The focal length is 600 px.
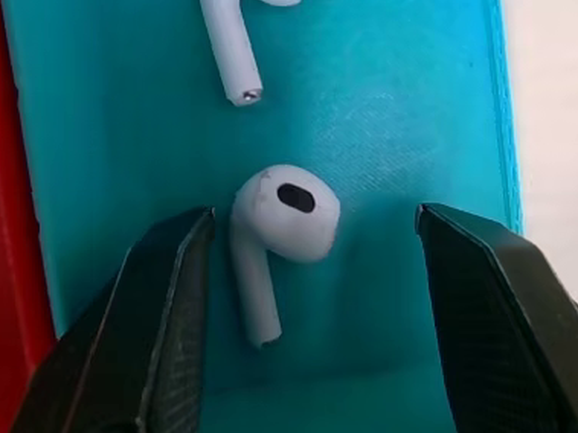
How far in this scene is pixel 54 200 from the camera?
0.08 metres

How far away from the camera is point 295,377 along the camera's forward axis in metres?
0.10

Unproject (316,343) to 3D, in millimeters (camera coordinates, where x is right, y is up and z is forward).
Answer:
(4, -21, 100)

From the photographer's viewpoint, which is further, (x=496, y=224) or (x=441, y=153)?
(x=441, y=153)

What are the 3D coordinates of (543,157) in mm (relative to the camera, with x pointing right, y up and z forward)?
(47, 11, 110)

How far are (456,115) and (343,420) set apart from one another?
54 mm

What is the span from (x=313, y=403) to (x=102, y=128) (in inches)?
2.14

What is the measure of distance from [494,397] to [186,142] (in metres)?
0.06

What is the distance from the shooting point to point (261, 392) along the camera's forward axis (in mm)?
99

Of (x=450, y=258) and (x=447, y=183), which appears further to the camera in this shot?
(x=447, y=183)

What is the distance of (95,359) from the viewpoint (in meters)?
0.06

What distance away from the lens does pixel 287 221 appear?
0.315 ft

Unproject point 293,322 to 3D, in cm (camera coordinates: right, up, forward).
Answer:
(0.1, -1.7, 10.0)

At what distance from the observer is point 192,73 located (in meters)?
0.09

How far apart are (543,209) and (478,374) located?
0.05 m

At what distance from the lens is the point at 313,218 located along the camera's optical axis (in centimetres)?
9.7

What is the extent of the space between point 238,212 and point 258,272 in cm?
1.0

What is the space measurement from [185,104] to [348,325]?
0.04 meters

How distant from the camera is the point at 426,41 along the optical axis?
0.334 ft

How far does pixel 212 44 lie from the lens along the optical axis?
93 millimetres
